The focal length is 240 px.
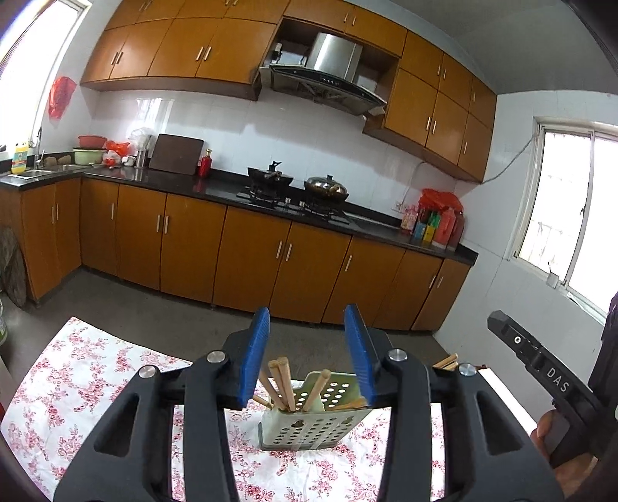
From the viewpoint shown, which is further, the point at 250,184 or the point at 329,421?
the point at 250,184

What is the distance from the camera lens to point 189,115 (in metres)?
1.501

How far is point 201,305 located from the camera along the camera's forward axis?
4.935 ft

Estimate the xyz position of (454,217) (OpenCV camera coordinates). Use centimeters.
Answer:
(122.0, -27.5, 171.1)

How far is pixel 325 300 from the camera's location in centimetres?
157.5

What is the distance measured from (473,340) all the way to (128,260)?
8.617 ft

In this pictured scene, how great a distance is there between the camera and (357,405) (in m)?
0.243

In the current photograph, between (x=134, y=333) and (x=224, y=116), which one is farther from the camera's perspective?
(x=224, y=116)

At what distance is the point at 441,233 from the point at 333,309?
109.9 centimetres

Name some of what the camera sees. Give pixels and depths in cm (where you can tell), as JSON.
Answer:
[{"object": "pale perforated utensil holder", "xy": [309, 431], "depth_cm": 25.0}, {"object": "flowered tablecloth", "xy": [77, 386]}, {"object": "stove", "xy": [293, 206], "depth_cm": 147.3}]

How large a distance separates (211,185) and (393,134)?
132.1cm

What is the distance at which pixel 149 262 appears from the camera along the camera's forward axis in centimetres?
129.1

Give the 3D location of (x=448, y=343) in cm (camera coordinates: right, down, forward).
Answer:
(124.2, 82.2, 173.6)

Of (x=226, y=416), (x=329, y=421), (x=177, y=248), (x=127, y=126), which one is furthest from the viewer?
(x=127, y=126)

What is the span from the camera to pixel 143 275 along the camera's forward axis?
131.4 cm

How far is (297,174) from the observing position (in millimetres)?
1805

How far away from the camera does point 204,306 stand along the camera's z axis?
149.8 cm

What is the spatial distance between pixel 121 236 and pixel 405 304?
2083mm
